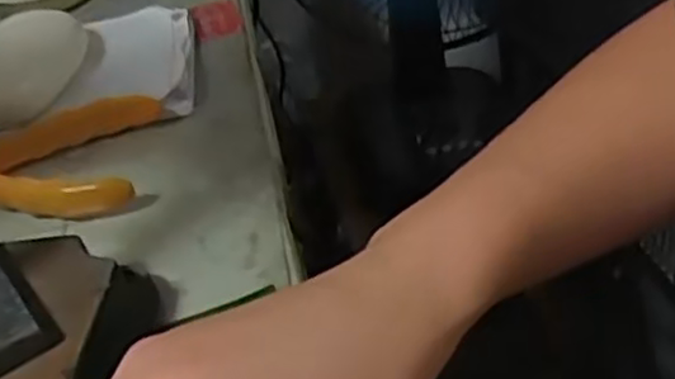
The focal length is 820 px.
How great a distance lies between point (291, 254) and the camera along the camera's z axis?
0.348m

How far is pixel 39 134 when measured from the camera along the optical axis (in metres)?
0.428

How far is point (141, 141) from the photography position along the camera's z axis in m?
0.432

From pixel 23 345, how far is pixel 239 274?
91 mm

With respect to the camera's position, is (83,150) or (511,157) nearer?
(511,157)

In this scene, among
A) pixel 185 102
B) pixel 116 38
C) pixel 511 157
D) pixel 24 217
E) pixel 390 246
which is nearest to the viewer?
pixel 390 246

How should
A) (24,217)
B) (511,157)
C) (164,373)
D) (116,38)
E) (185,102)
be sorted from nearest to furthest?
1. (164,373)
2. (511,157)
3. (24,217)
4. (185,102)
5. (116,38)

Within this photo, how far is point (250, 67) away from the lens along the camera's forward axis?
47.2 centimetres

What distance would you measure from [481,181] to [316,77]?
95.3 cm

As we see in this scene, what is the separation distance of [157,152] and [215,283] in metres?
0.110

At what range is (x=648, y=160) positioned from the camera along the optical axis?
304 mm

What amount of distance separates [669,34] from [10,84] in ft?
1.077

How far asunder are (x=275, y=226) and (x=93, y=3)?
28.6 cm

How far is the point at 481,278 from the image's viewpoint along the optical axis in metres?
0.246

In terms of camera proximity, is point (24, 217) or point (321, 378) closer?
point (321, 378)

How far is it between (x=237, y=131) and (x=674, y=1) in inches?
8.58

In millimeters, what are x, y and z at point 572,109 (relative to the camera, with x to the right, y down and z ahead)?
(90, -31, 308)

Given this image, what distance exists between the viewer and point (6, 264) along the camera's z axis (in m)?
0.318

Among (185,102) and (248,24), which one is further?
(248,24)

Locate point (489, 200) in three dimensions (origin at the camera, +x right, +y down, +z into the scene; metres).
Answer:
(0.049, 0.004, 0.261)

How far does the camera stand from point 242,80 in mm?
462

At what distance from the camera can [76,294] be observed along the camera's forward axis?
0.985 feet

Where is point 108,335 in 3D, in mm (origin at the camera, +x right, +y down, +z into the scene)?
(-77, 49, 288)
